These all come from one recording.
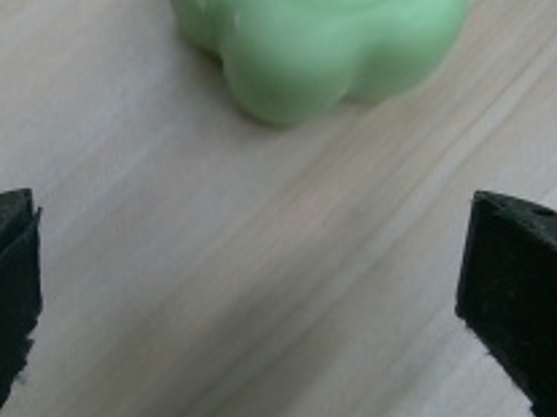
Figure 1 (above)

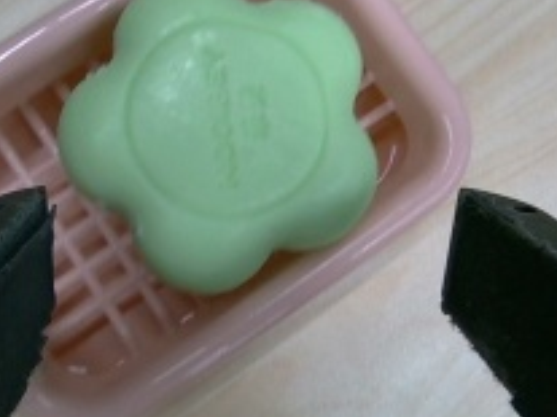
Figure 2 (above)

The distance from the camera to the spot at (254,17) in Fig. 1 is 11.5 cm.
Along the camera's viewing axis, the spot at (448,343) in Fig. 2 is 17.0 cm out.
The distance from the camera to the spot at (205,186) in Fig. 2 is 10.9 cm.
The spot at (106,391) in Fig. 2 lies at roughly 12.3 cm from the camera.
